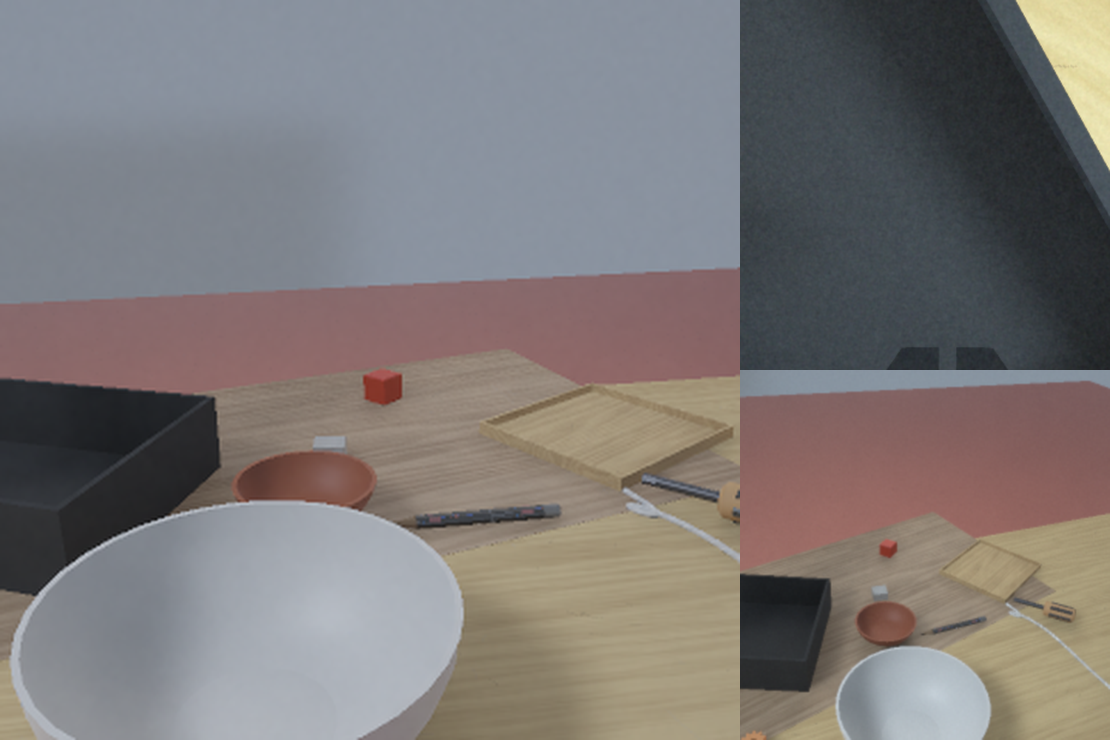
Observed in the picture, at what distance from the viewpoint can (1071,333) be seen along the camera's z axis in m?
0.206

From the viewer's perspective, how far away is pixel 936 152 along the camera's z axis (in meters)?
0.186

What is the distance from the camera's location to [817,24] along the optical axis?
17.5cm

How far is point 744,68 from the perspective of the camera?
179 millimetres

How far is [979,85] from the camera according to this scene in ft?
0.590

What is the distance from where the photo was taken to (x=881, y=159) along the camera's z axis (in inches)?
7.36

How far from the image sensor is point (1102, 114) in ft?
0.609

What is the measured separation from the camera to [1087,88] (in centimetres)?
18.3
